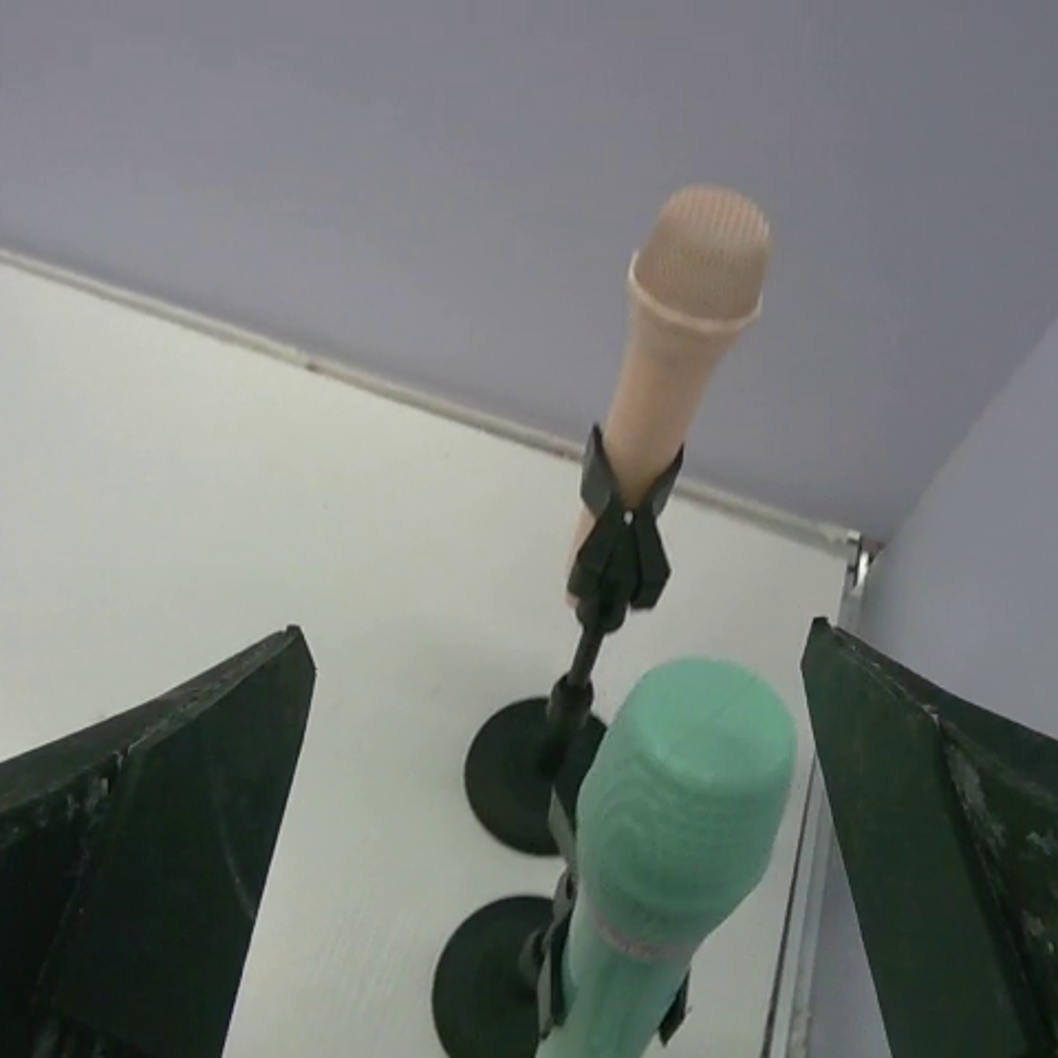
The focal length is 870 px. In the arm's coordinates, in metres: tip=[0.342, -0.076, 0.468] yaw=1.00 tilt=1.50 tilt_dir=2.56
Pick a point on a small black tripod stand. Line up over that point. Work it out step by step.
Small black tripod stand: at (618, 578)
Where the gripper would land: (462, 1006)
Error right in the picture ≈ 0.043 m
Error up in the picture ≈ 0.120 m
Picture right, in the arm's axes = (cos(yaw), sin(yaw)) = (cos(1.00), sin(1.00)) = (0.540, 0.841)
Picture up, in the arm's axes = (-sin(yaw), cos(yaw)) = (-0.841, 0.540)
Move = error right * picture right + error up * picture up = 0.043 * (0.540, 0.841) + 0.120 * (-0.841, 0.540) = (-0.078, 0.101) m
Target = tip + move = (0.342, -0.076) + (-0.078, 0.101) = (0.264, 0.025) m
Distance to move = sqrt((-0.078)^2 + 0.101^2) = 0.128 m
Lined up before the move (within 0.02 m)? 0.128 >= 0.02, so no
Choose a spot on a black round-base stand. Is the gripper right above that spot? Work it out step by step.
Black round-base stand: at (486, 990)
Where the gripper would land: (462, 1006)
Error right in the picture ≈ 0.013 m
Error up in the picture ≈ 0.008 m
Picture right, in the arm's axes = (cos(yaw), sin(yaw)) = (cos(1.00), sin(1.00)) = (0.540, 0.841)
Picture up, in the arm's axes = (-sin(yaw), cos(yaw)) = (-0.841, 0.540)
Move = error right * picture right + error up * picture up = 0.013 * (0.540, 0.841) + 0.008 * (-0.841, 0.540) = (0.000, 0.015) m
Target = tip + move = (0.342, -0.076) + (0.000, 0.015) = (0.342, -0.061) m
Distance to move = sqrt(0.000^2 + 0.015^2) = 0.015 m
Lined up (within 0.02 m)? 0.015 < 0.02, so yes
